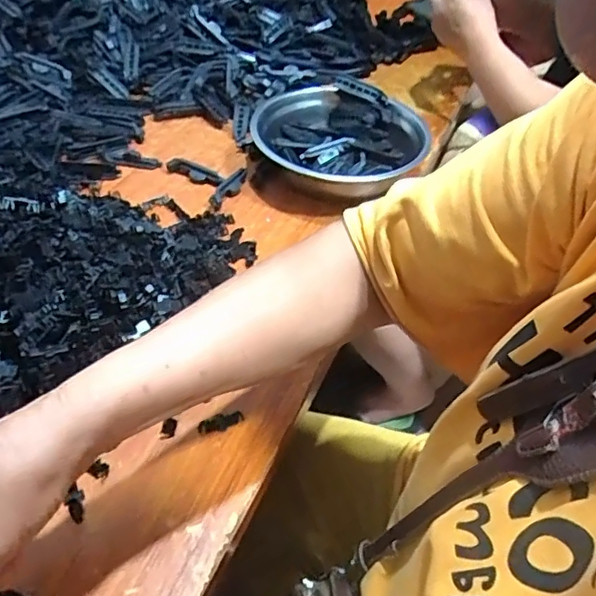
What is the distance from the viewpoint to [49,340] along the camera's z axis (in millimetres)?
424

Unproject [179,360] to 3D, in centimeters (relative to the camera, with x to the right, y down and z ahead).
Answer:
(-6.6, 3.5, 32.0)

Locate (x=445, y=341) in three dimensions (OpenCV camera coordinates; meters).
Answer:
(0.102, 0.030, 0.397)

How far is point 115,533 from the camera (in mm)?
384

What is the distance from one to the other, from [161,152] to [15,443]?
1.660 ft

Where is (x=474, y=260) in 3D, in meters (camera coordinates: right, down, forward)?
(0.098, -0.021, 0.316)

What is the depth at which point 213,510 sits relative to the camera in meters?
0.40

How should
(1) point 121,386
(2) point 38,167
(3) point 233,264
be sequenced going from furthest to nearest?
(2) point 38,167 > (3) point 233,264 > (1) point 121,386

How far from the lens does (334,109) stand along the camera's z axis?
76.1cm

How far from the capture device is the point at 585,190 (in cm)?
25.4

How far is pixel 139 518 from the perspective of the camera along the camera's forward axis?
15.42 inches

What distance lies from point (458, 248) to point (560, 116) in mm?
82

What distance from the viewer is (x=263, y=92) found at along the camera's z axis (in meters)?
0.81

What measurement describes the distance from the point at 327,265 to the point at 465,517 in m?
0.17

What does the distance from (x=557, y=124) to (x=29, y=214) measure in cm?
39.4

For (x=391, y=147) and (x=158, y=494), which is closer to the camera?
(x=158, y=494)

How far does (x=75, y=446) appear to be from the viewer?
0.29 m

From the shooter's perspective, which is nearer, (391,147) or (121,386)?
(121,386)

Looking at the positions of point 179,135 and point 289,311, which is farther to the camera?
point 179,135

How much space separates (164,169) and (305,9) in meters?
0.47

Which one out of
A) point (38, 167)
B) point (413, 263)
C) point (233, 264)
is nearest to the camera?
point (413, 263)

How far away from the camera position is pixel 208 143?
2.446 feet

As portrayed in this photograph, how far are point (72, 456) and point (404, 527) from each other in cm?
22.6
